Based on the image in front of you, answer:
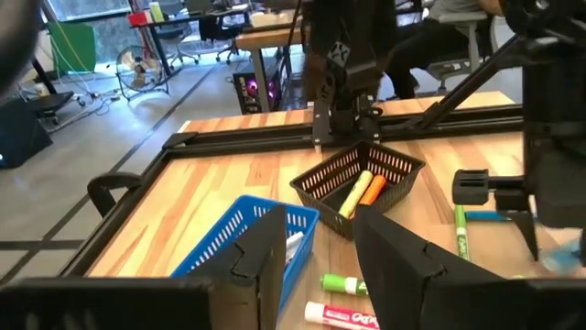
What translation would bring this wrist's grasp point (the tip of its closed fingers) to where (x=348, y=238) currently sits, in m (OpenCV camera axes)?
(0.057, 0.070, 0.263)

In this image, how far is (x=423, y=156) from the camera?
503mm

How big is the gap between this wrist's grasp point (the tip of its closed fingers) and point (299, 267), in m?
0.245

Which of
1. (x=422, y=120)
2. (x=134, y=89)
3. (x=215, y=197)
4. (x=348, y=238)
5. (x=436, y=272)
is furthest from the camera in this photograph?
(x=134, y=89)

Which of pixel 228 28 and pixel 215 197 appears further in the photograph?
pixel 228 28

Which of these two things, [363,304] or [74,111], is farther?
[74,111]

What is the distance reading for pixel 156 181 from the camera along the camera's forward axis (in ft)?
1.824

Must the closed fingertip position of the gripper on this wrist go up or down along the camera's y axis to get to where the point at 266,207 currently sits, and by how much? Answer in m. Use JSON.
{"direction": "down", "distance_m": 0.032}

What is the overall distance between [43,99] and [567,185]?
462.5 cm

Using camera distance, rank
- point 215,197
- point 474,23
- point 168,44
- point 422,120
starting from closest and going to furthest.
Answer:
point 215,197 → point 422,120 → point 474,23 → point 168,44

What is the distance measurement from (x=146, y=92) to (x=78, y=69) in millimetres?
1097

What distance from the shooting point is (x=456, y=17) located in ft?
5.622

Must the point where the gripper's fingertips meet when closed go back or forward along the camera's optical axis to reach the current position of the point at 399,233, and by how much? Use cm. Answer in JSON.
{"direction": "back", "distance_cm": 2.9}

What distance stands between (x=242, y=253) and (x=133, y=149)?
299.3 cm

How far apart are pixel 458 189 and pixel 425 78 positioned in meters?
2.201

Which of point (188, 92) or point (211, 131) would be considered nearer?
point (211, 131)

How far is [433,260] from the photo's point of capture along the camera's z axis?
6.5 centimetres

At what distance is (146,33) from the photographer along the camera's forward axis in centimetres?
419.0

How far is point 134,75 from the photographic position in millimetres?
4080

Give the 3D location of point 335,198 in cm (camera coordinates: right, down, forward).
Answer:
(6.1, 4.6, 44.3)

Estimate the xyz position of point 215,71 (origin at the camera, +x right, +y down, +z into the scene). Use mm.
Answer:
(-1205, -1455, 4498)

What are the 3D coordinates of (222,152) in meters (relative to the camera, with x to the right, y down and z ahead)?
(-0.148, -0.031, 0.602)

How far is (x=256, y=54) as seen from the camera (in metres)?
1.745

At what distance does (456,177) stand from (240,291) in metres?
0.323

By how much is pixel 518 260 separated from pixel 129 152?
9.568 feet

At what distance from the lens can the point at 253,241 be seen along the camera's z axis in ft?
0.245

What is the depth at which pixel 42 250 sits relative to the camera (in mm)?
1730
